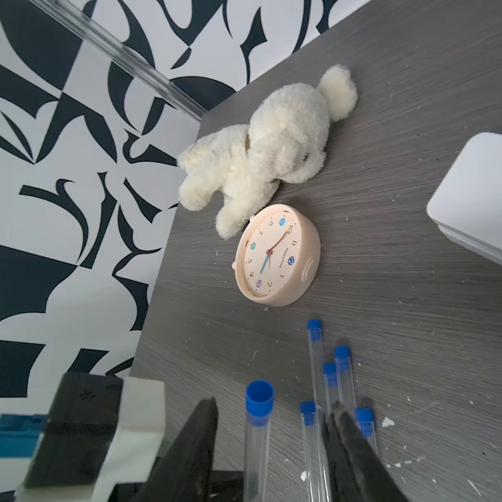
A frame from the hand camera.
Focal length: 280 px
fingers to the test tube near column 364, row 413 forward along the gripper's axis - 10 cm
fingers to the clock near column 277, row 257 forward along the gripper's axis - 25 cm
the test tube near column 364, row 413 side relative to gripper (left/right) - Right
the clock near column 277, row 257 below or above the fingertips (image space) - Above
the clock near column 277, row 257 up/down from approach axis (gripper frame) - Down by 7 cm
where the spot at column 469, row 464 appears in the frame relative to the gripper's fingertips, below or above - Below
